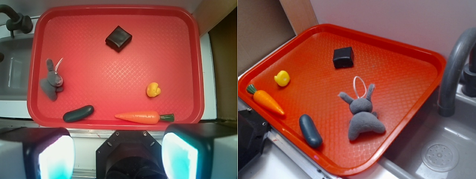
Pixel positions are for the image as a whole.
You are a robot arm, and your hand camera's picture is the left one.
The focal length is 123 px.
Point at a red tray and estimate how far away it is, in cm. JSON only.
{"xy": [111, 122], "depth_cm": 28.2}
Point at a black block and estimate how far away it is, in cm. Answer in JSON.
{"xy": [118, 38], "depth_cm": 28.8}
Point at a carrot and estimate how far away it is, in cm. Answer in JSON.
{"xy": [142, 117], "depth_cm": 27.2}
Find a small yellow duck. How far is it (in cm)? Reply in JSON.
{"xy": [153, 90], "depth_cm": 28.0}
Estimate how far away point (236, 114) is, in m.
0.237
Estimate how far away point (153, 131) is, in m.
0.285
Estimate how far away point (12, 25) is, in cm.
28.6
